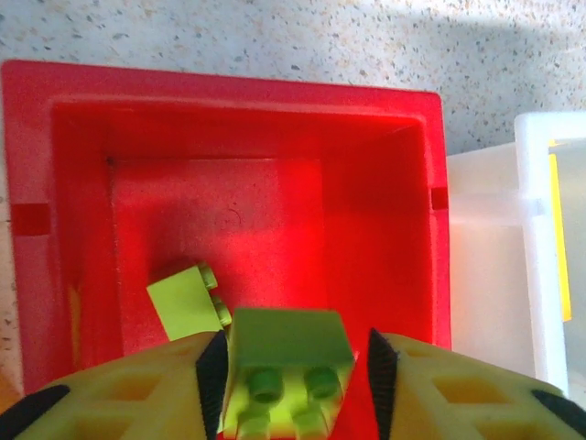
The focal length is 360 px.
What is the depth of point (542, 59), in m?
0.243
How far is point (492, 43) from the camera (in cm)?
22.7
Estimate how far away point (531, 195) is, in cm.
13.2
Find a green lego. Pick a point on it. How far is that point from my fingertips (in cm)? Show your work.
Where the fingertips would meet: at (297, 350), depth ≈ 9.3 cm
Green lego: at (291, 359), depth ≈ 8.7 cm
Ahead = object depth − fingertip depth = 8.7 − 9.3 = -0.6 cm
Right of the fingertips ≈ -0.2 cm
Down from the fingertips ≈ 0.0 cm
Distance = √(ahead² + right² + down²) = √((-0.6)² + (-0.2)² + 0.0²) = 0.6 cm
